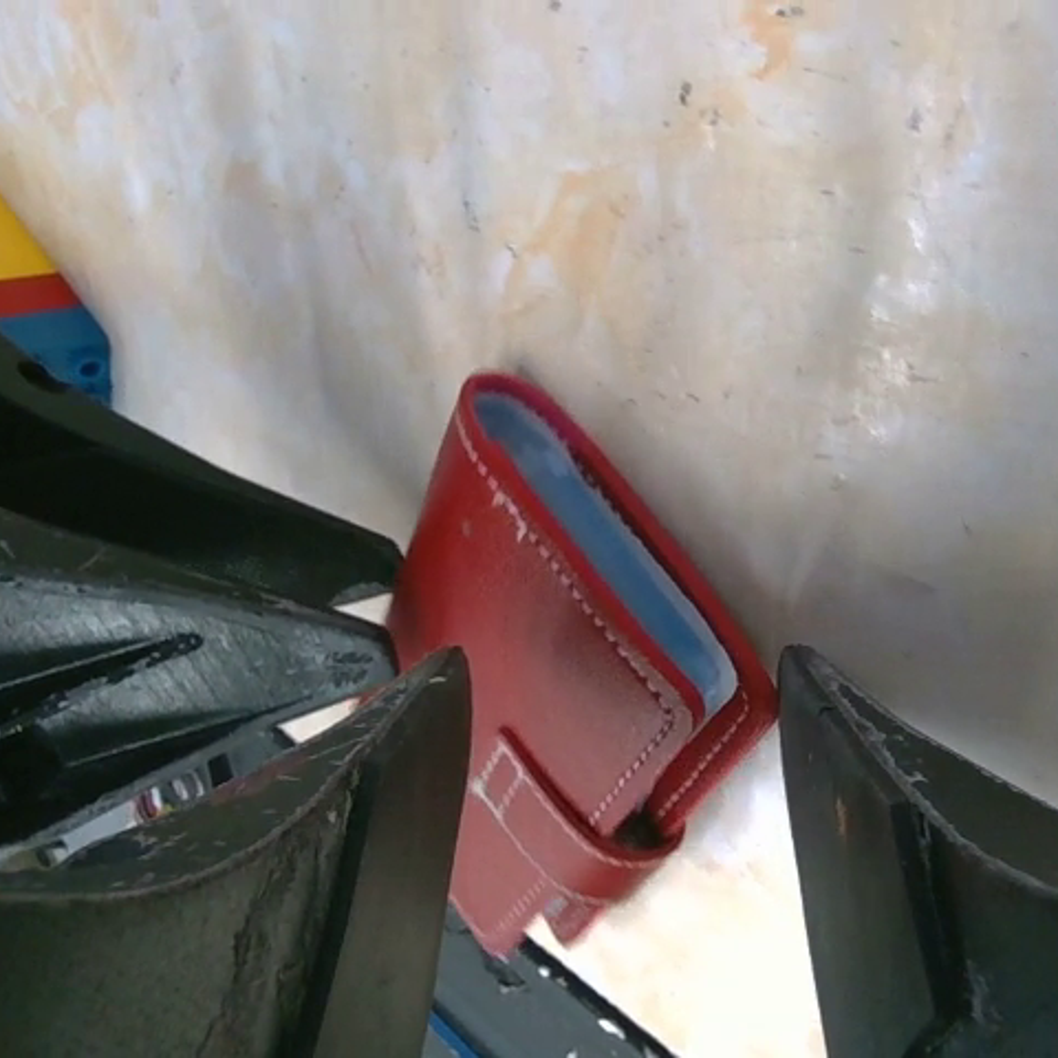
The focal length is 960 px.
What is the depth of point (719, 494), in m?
0.151
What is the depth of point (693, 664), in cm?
14.9
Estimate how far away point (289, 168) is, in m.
0.207
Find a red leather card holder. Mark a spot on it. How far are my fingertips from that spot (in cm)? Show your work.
Where the fingertips would meet: at (625, 667), depth ≈ 14.9 cm
Red leather card holder: at (620, 688), depth ≈ 15.1 cm
Forward = object depth - fingertip depth = 15.1 - 14.9 = 0.2 cm
Right of the fingertips ≈ -0.1 cm
Down from the fingertips ≈ 0.4 cm
Total distance = √(forward² + right² + down²) = √(0.2² + (-0.1)² + 0.4²) = 0.5 cm
